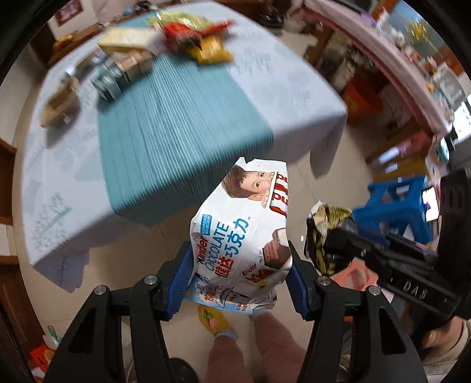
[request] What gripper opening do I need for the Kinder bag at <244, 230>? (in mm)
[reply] Approx. 54mm.
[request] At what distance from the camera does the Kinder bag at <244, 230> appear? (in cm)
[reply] Approx. 9.4cm.
